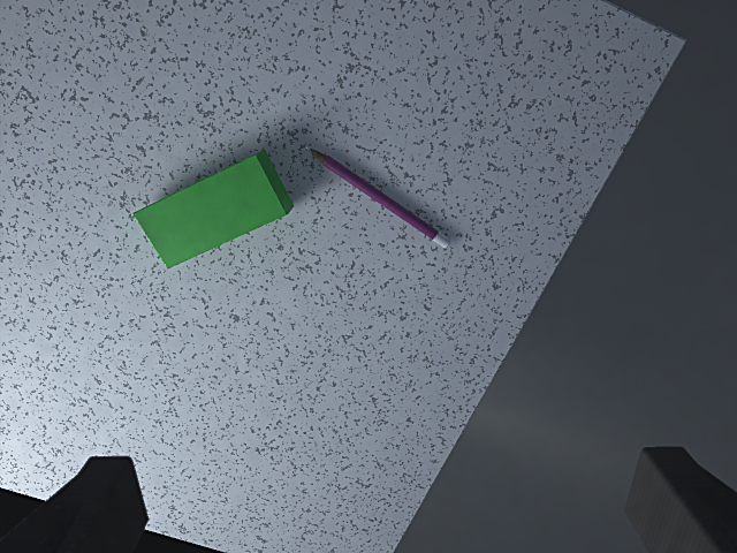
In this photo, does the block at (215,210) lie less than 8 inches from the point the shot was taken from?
no

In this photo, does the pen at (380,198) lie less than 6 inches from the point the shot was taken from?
no

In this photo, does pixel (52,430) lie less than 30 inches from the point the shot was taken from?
yes

